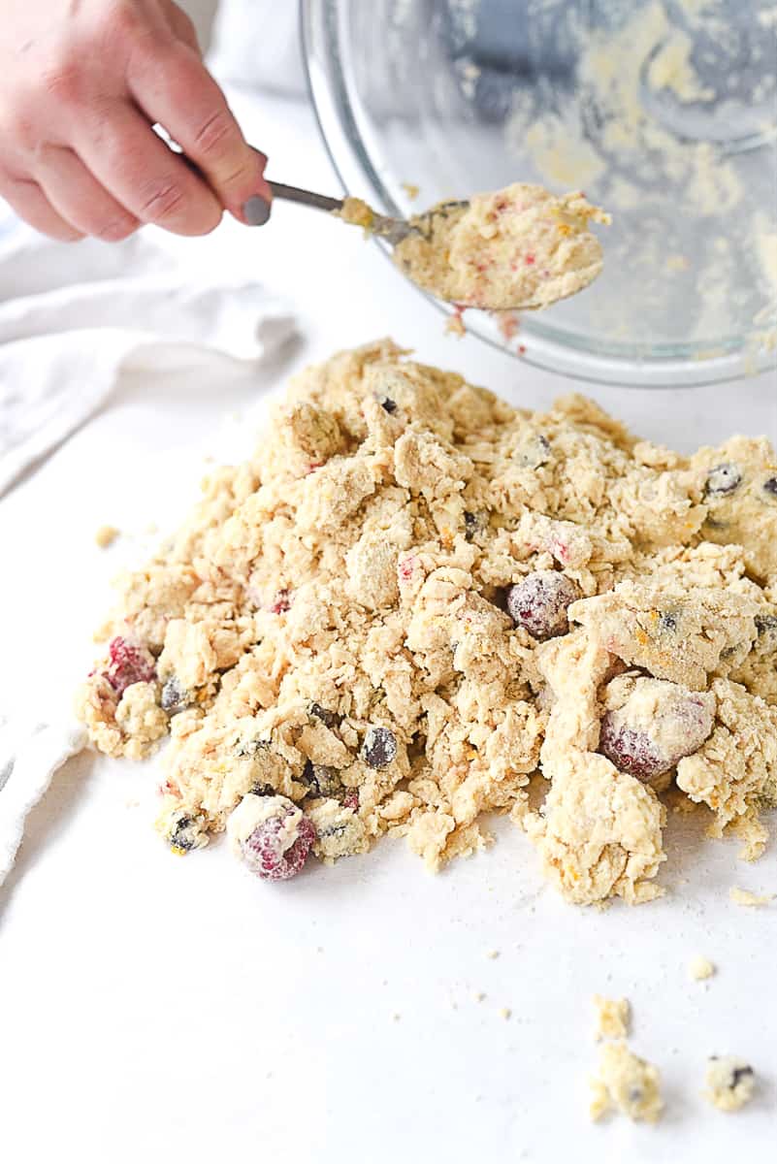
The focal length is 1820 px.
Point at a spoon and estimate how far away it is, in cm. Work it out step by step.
Location: (484, 244)
Edge pixels: (273, 191), (600, 261)
Size in pixels = sqrt((600 - 273)**2 + (261 - 191)**2) = 334 px
Real size ~ 10.2 cm
Distance from the camera = focal length * real size / size in pixels = 1820 * 10.2 / 334 = 55.6 cm
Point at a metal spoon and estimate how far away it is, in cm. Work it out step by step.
Location: (427, 233)
Edge pixels: (271, 181), (573, 293)
Size in pixels = sqrt((573 - 271)**2 + (293 - 181)**2) = 322 px
Real size ~ 9.9 cm
Distance from the camera = focal length * real size / size in pixels = 1820 * 9.9 / 322 = 56.0 cm
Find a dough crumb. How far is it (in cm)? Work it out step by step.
Location: (626, 1084)
Edge pixels: (601, 1048), (653, 1122)
Size in pixels = sqrt((653 - 601)**2 + (1122 - 1048)**2) = 90 px
Real size ~ 2.2 cm
Distance from the camera = focal length * real size / size in pixels = 1820 * 2.2 / 90 = 44.5 cm
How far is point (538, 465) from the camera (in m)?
0.54
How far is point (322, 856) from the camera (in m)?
0.50
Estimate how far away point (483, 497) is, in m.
0.53
